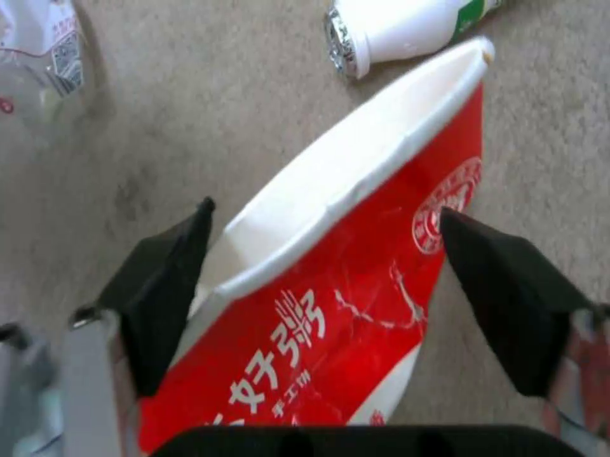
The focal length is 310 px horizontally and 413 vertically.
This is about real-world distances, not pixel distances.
Going straight from the spot at (243,160) to the spot at (243,132) covers 14 mm.
Along the camera's viewing axis, the spot at (243,160) is 188 mm out.
Along the camera's viewing axis, the spot at (307,62) is 190 mm out.
The camera's distance to the spot at (387,39) comes out to 141 mm.
The Euclidean distance from the spot at (241,47) to the spot at (234,179) measures 69 mm.
From the look of it, the spot at (243,132) is 191 mm from the camera.
